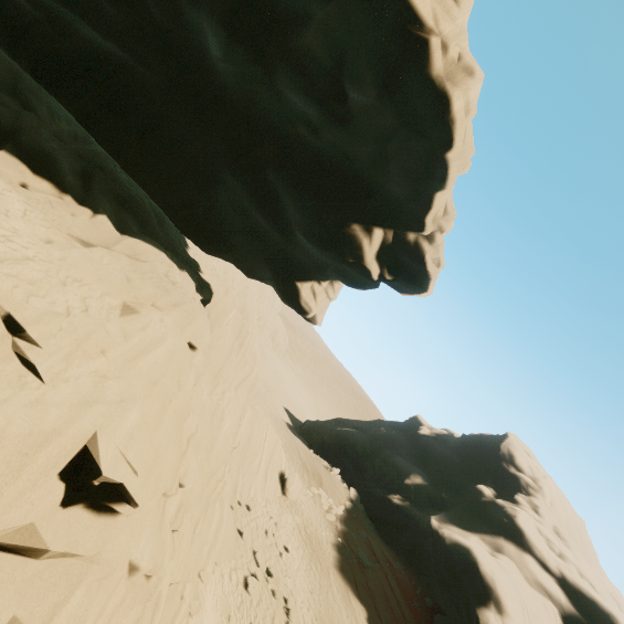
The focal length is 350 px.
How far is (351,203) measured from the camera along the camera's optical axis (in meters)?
9.74

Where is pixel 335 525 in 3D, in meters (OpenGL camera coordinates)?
(1.80, -16.39, -27.32)

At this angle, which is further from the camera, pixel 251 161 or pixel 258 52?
pixel 251 161

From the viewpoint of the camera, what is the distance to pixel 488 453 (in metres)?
42.5

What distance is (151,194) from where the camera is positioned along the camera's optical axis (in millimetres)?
11982

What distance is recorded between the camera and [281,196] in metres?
10.6

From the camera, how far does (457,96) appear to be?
6627 millimetres

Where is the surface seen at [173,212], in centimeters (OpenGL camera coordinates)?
(-489, 353, -1257)

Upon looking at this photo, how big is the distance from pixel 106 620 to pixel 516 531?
116 ft

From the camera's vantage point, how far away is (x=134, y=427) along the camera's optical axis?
5.91 meters

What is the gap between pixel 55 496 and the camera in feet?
16.2

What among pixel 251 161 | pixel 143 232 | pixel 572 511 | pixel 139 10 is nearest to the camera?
pixel 139 10

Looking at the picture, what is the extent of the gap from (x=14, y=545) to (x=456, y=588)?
1116 inches

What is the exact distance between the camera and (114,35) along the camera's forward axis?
780 cm

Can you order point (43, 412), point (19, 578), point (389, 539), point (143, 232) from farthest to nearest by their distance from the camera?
point (389, 539), point (143, 232), point (19, 578), point (43, 412)

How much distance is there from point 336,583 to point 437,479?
21.1m

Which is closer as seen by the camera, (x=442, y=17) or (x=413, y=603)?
(x=442, y=17)

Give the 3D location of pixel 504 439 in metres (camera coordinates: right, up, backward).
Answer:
(24.11, -15.90, -44.18)

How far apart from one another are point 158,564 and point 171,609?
4.99 meters

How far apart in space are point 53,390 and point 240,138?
301 inches

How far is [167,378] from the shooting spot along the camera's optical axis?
757cm

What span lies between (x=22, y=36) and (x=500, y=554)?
38502 mm

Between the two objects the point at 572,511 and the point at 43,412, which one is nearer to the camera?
the point at 43,412
